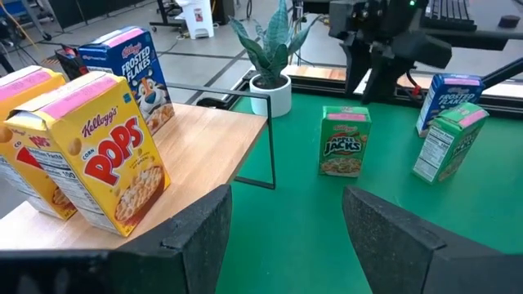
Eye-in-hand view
Should you shift left or right to be lined up with the green cereal box at (346, 122)? From what I can see, right.
From where this photo was taken, how far away is the green cereal box at (346, 122)? Close to 40.4 centimetres.
Which way should you move, and how far in each direction, so you point directly at the yellow cereal box at (78, 126)? Move 14.0 centimetres left and 0.8 centimetres up.
The blue cereal box at (118, 54), left or right of the fingertips, and how much? 16.9 centimetres left or so.
If the end effector travels 3.9 centimetres straight along where it's pointed, does it stop short of the yellow cereal box at (78, 126)? Write 1 for yes and 0 for no. 1
how far forward must the claw go to be level with the blue cereal box at (118, 54) Estimated 20.7 centimetres.
My hand camera: how far up or down to the blue cereal box at (118, 54) from my aim? It's 5.6 centimetres up.
